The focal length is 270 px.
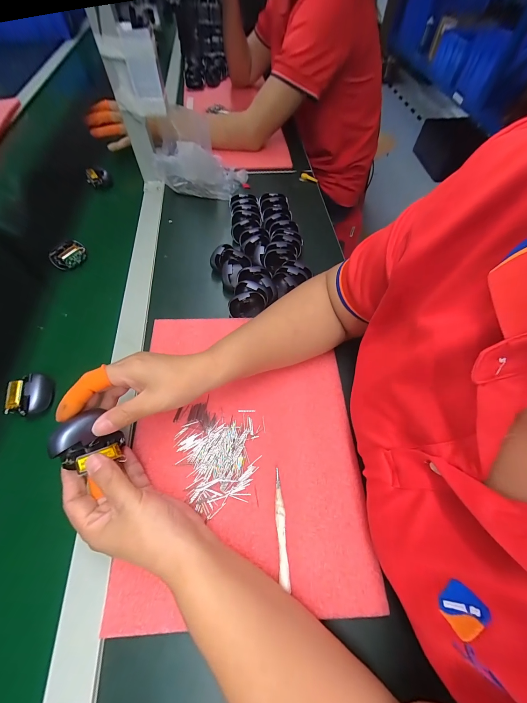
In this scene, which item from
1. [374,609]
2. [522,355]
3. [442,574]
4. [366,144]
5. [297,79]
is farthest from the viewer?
[366,144]

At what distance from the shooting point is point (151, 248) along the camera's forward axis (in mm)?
509

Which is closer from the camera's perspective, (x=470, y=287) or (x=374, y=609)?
(x=470, y=287)

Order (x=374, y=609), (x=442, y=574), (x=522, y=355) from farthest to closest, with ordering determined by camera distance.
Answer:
(x=374, y=609)
(x=442, y=574)
(x=522, y=355)

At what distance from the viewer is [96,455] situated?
0.25 meters

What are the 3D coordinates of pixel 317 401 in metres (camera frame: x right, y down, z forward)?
(0.071, 0.066, 0.357)

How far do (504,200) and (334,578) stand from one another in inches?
13.26

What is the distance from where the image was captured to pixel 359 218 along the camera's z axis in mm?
1024

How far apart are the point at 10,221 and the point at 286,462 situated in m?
1.07

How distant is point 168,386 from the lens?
0.880 ft

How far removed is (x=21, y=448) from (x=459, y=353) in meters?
0.73

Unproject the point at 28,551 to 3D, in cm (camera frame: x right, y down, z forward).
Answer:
(-39.2, 33.3, 45.5)

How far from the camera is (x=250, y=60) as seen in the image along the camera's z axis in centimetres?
84.2

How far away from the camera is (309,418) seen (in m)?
0.34

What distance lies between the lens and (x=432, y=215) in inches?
7.99

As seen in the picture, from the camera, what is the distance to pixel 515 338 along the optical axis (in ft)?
0.47

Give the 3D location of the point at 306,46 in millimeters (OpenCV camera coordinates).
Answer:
(89, -629, 563)

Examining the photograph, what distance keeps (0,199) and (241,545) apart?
3.658ft

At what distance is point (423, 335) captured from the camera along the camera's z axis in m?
0.21

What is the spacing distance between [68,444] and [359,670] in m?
0.30

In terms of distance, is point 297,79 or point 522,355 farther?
point 297,79

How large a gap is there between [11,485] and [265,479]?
0.51 metres

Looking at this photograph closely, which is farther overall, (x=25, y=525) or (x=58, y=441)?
(x=25, y=525)
